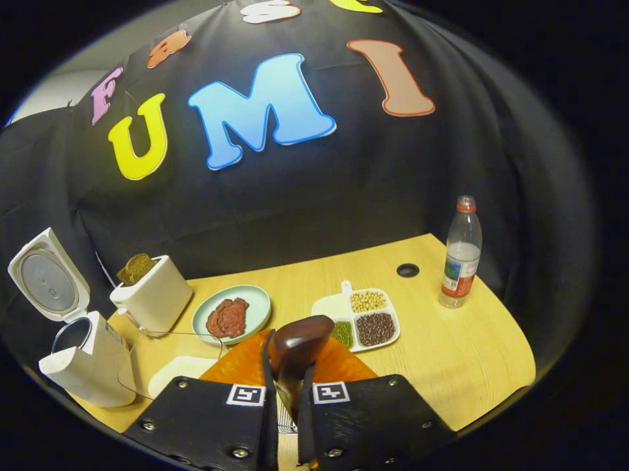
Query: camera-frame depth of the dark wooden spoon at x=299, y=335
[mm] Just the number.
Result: 87
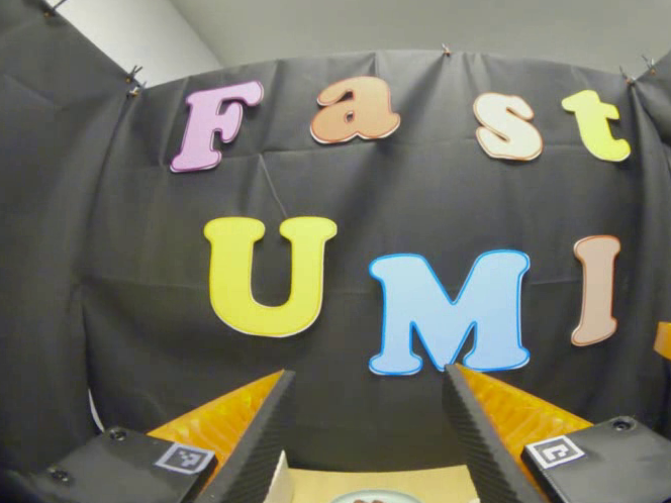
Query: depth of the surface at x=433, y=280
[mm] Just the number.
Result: 677
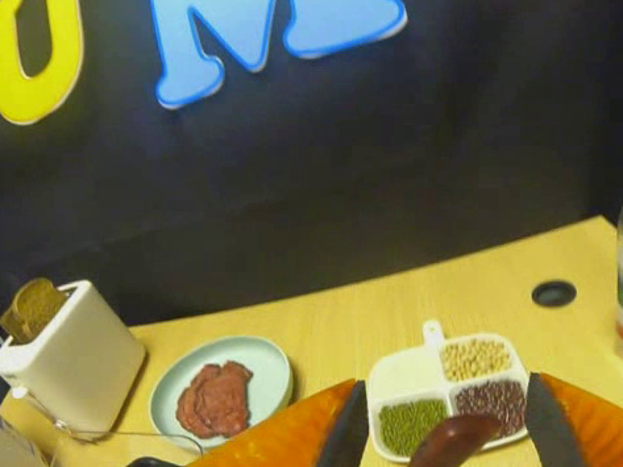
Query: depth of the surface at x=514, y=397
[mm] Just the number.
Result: 316
